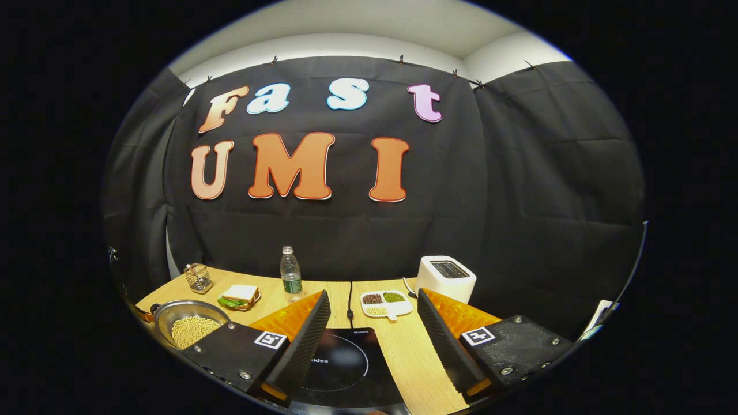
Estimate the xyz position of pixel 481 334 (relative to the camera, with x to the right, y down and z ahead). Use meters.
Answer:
(0.054, 0.066, 0.056)

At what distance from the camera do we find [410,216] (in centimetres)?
80.8

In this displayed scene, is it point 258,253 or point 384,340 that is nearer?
point 384,340

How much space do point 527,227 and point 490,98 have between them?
89.3 centimetres

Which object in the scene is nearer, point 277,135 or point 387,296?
point 387,296

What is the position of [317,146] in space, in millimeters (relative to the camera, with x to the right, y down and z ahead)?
(-211, -312, 695)

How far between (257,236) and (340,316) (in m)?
0.52

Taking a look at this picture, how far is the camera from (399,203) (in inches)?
31.28

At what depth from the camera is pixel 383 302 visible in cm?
51.8

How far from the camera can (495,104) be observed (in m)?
0.70

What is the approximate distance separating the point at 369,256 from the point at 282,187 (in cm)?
50.4

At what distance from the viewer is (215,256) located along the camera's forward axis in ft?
2.16

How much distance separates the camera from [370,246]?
31.23 inches

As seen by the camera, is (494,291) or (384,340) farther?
(494,291)

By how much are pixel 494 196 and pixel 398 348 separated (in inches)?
35.19

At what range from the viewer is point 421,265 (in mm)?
572

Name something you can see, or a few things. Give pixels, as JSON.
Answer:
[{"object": "induction cooktop", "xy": [339, 363]}]

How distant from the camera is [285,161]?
680 millimetres
